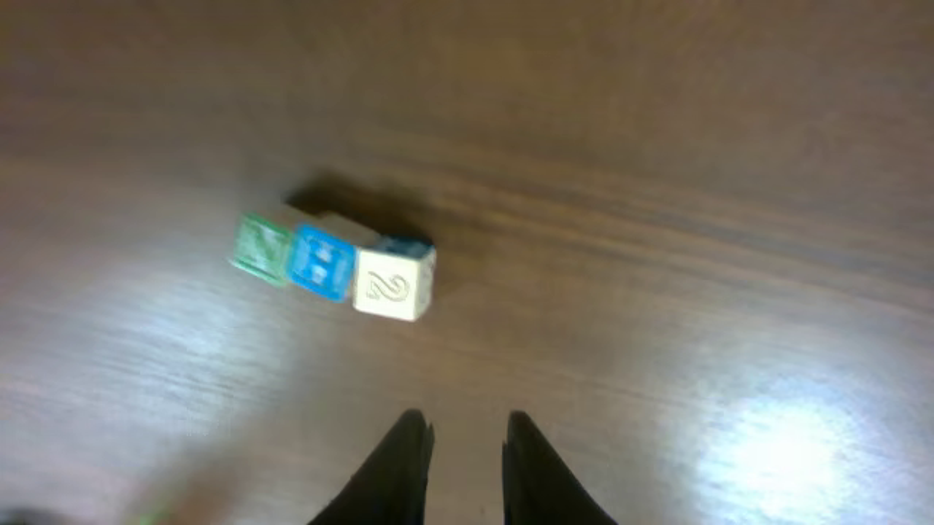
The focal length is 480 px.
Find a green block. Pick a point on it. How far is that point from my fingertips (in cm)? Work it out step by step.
Where the fingertips would meet: pixel (461, 434), depth: about 9.5 cm
Green block: pixel (264, 239), depth: about 22.3 cm
Forward = object depth - fingertip depth = 22.3 - 9.5 = 12.8 cm
Right of the fingertips: about -9.3 cm
Down from the fingertips: about -4.5 cm
Straight-line distance = sqrt(forward^2 + right^2 + down^2) = sqrt(12.8^2 + (-9.3)^2 + (-4.5)^2) = 16.4 cm
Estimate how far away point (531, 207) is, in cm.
22.2
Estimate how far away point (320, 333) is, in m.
0.266
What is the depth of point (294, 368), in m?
0.276
